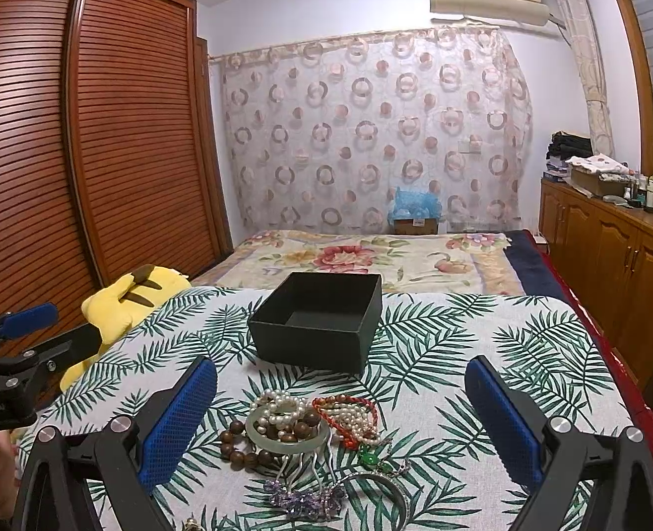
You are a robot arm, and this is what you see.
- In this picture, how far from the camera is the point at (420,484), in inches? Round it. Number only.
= 7
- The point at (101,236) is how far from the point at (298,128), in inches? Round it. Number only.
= 65
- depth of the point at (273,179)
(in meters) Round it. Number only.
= 2.28
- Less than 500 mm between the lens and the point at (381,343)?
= yes
